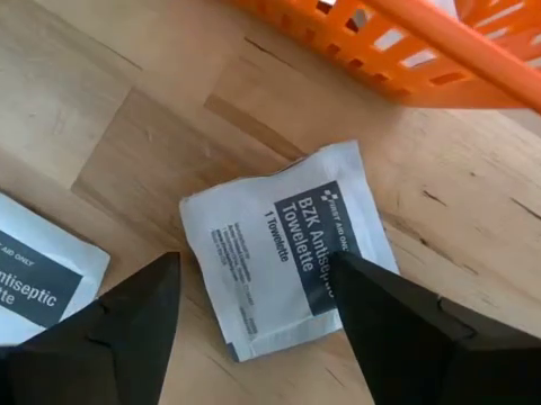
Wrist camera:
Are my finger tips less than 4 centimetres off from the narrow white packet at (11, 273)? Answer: Nope.
